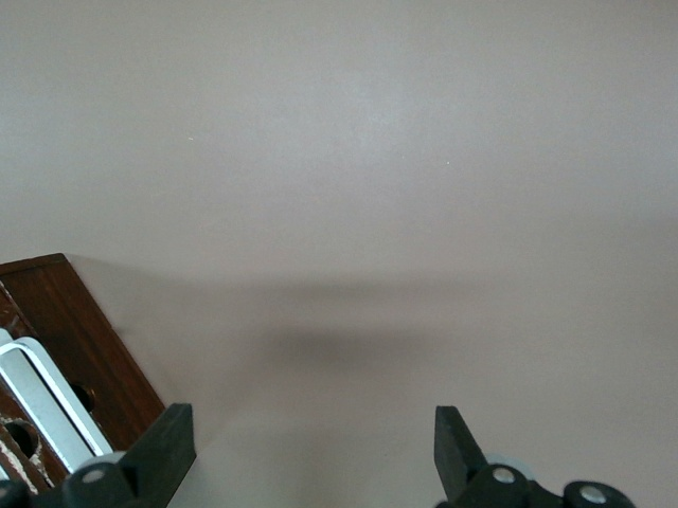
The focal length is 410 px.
**Question:** in the picture how much farther away the surface at (301, 162) is than the white bar handle near (42, 407)
Use mm. Leave out the unit.
**Answer:** 108

**Question:** Estimate the distance between the camera and the surface at (163, 330). Use mm. Leave out the unit.
**Answer:** 584

**Question:** Could you tell me how far apart the surface at (163, 330) and the white bar handle near (42, 407) really are, in mm? Leave out the unit.
**Answer:** 178

**Question:** What's the distance from my viewpoint to the surface at (244, 115), in mm? Leave out the unit.
**Answer:** 520

**Question:** Which has the larger depth value, the surface at (172, 452) or the surface at (627, 490)?
**Answer:** surface at (627, 490)

**Question:** The surface at (609, 196) and the surface at (301, 162): distance, in mm? Leave out the unit.
**Answer:** 404

**Question:** Can you tell me which is farther away, the surface at (537, 463) or the surface at (609, 196)?
**Answer:** surface at (537, 463)

